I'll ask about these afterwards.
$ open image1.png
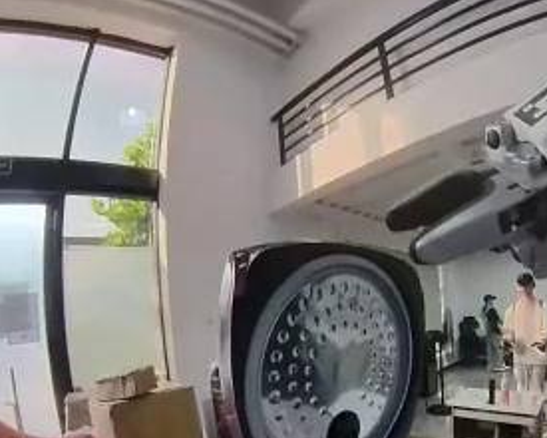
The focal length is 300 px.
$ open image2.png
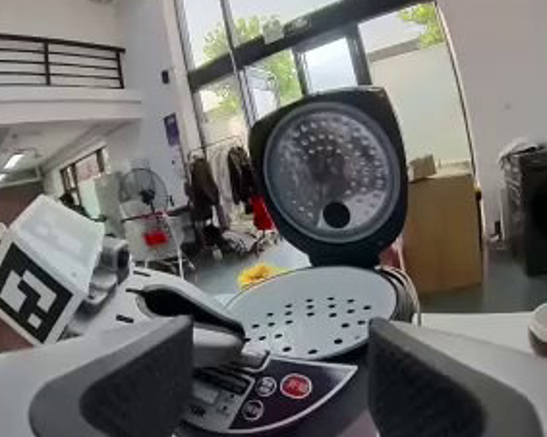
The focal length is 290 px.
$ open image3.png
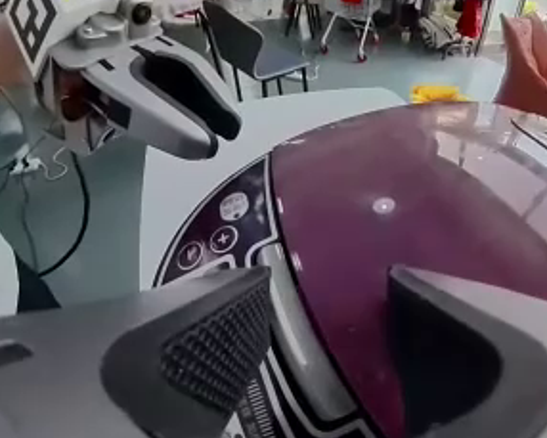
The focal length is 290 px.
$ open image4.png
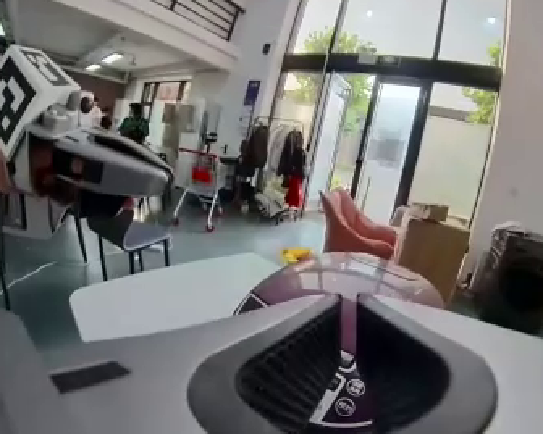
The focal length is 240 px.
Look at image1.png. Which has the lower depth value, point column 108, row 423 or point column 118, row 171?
point column 108, row 423
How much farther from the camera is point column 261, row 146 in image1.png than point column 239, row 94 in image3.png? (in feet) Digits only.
6.9
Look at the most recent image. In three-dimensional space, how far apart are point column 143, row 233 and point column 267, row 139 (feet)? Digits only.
9.0
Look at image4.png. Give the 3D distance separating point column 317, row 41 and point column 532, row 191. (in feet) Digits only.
13.2
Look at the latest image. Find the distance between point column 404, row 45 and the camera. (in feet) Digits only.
8.6
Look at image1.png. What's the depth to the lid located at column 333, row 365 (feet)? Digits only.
0.9
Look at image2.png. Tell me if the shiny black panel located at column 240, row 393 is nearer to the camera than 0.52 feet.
nope
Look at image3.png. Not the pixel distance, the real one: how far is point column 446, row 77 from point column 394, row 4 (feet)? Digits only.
5.2
